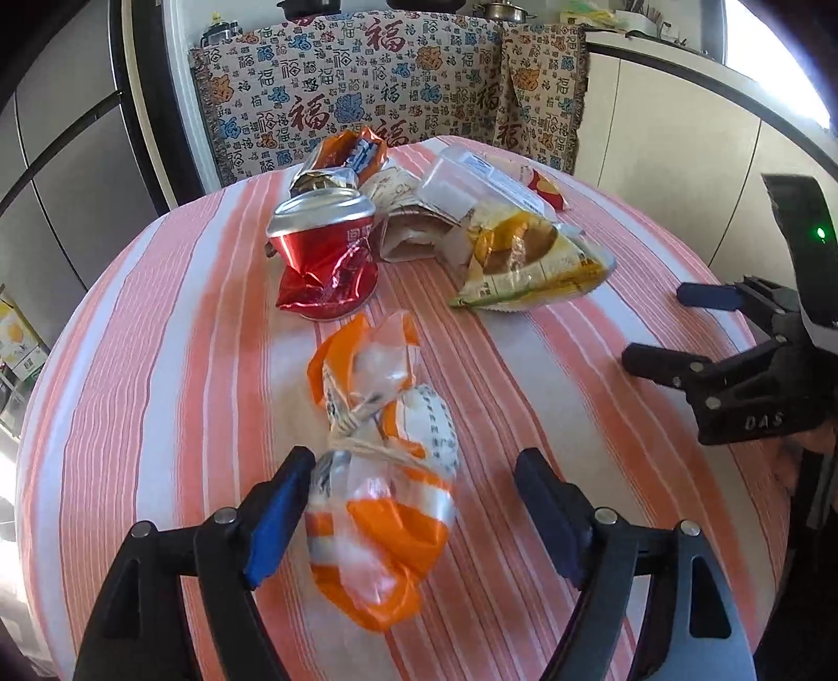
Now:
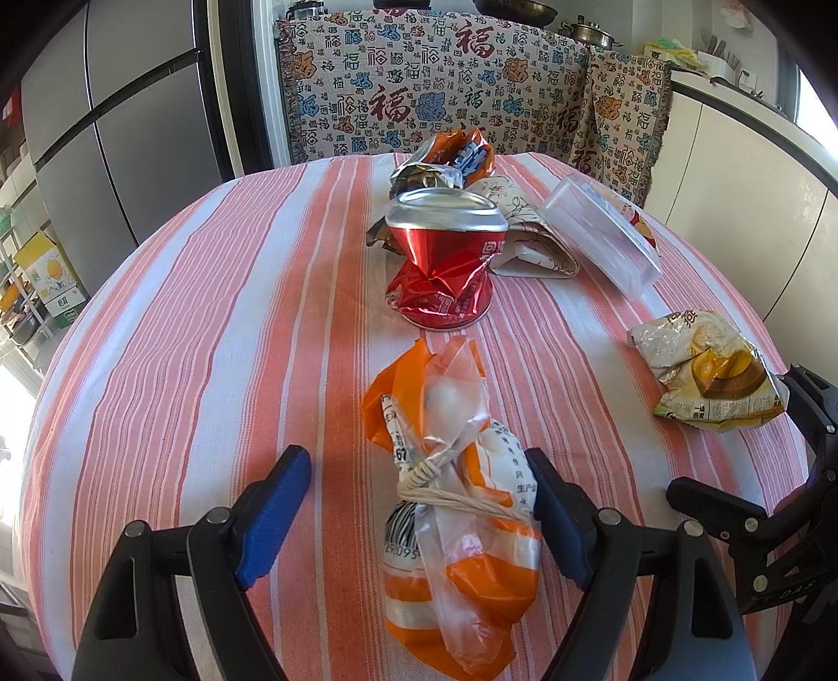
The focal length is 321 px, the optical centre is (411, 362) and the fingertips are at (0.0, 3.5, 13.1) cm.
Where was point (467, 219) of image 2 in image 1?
[332, 214]
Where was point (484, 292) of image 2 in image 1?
[366, 277]
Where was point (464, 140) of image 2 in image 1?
[355, 138]
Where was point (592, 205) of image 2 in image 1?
[466, 174]
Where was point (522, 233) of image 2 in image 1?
[404, 217]
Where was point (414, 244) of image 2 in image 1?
[288, 248]
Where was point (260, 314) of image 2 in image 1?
[185, 335]
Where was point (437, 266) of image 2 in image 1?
[307, 262]
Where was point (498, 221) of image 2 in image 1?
[362, 209]
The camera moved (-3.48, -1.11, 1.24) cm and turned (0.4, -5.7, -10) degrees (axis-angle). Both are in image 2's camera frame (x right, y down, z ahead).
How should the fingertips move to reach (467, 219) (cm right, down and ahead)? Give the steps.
Same point in image 1: (332, 214)
Lens distortion: too large to triangulate
Depth by eye ≈ 12.7 cm
Right of the camera ≈ 2.4 cm
Down from the camera ≈ -6.2 cm
Offset = (right, down, depth) - fingertips = (2.4, -6.2, 12.7) - (0.0, 3.5, 13.1) = (2.4, -9.7, -0.4) cm
Between the fingers? no
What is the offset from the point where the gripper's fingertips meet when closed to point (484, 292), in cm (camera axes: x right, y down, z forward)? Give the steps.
Same point in image 1: (366, 277)
Lens distortion: small
Corrected for the turn = (366, 277) rotated by (-0.4, 5.7, 10) degrees = (413, 276)
Shift in x = 413 - 484 = -71 px
Pixels from centre = 413 - 411 = 2 px
Depth = (focal length * move right - pixels from centre * move ahead) / shift = (321 * (-3.48) - 2 * 1.24) / (-71) = (-1117.08 - 2.48) / (-71) = -1119.56 / (-71) = 15.8 cm
Right of the camera ≈ 3.7 cm
Down from the camera ≈ -3.6 cm
Offset = (right, down, depth) - fingertips = (3.7, -3.6, 15.8) - (0.0, 3.5, 13.1) = (3.7, -7.1, 2.7) cm
Between the fingers? no
